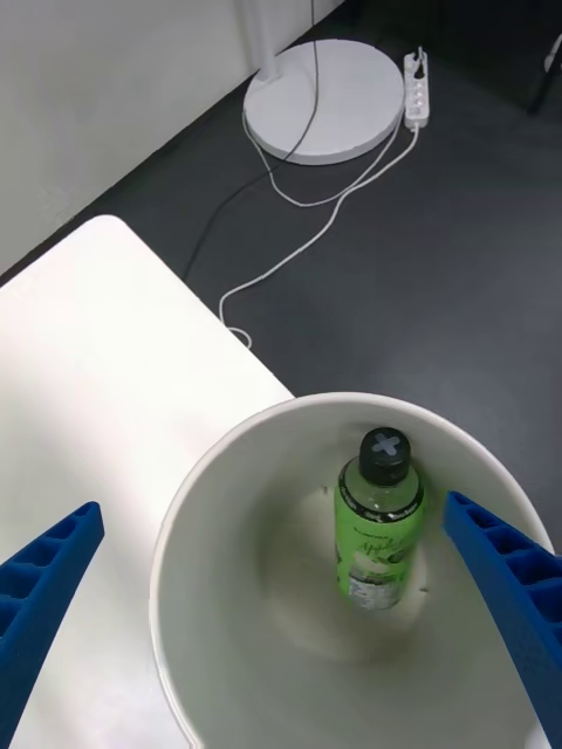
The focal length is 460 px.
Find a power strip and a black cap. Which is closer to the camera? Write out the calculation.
Power strip: pixel (416, 82), depth ≈ 161.3 cm
Black cap: pixel (383, 457), depth ≈ 26.6 cm
Comparison: 26.6 < 161.3
Closer: black cap
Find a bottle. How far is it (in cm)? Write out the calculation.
Pixel: (379, 506)
Opposite edges: (336, 519), (422, 519)
Size in pixels = 422 - 336 = 86 px
Physical size ≈ 5.8 cm
Depth = focal length · physical size / size in pixels = 460 · 5.8 / 86 = 31.0 cm
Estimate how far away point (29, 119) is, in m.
1.326
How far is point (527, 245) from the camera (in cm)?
134.8
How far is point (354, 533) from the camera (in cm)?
31.0
